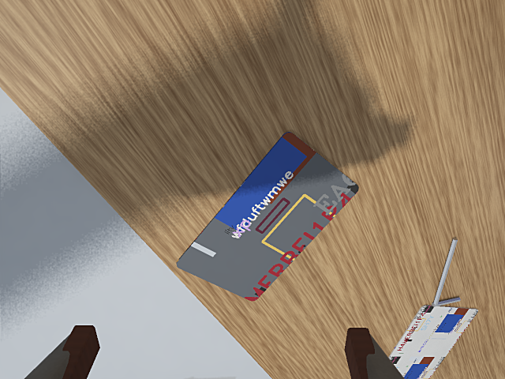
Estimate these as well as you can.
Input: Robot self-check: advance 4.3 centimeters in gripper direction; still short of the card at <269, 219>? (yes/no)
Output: Yes.
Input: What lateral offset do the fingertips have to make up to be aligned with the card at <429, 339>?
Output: Right: 14 centimeters.
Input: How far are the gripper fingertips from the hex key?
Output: 19 centimeters.
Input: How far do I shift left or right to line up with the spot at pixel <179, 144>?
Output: Left: 2 centimeters.
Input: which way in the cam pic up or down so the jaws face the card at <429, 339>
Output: Down.
